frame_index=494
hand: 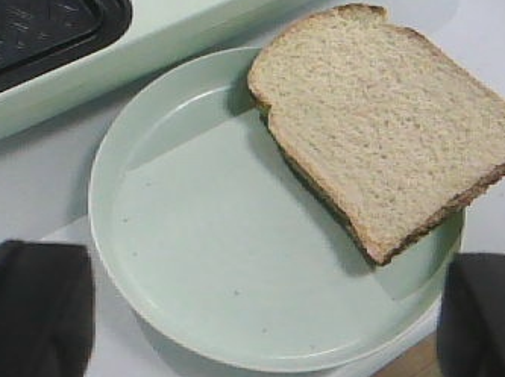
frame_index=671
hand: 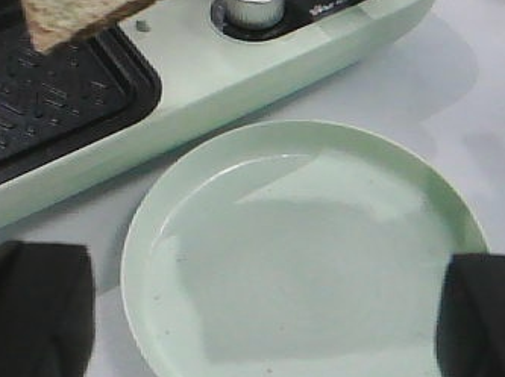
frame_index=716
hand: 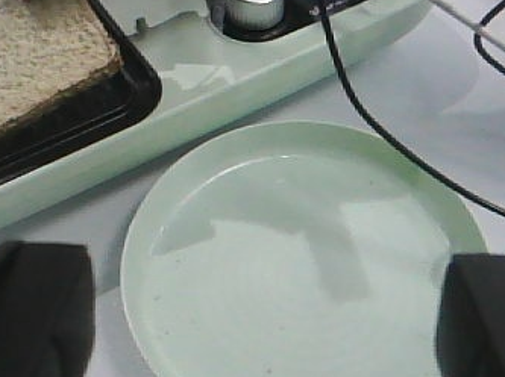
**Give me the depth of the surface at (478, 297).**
98 mm

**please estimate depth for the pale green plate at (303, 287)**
385 mm

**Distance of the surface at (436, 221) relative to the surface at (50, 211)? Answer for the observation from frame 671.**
210 mm

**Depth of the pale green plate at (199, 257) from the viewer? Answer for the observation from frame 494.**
366 mm

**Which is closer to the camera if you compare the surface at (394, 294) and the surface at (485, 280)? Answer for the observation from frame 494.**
The surface at (485, 280)

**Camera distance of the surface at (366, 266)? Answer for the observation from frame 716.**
392 mm

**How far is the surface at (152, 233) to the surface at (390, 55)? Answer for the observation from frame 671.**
211 mm

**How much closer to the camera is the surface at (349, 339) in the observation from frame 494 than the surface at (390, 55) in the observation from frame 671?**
147 mm

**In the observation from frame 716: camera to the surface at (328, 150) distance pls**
431 mm

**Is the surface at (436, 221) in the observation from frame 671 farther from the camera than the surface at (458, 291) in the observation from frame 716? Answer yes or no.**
Yes

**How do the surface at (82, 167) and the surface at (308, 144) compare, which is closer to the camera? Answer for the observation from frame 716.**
The surface at (82, 167)

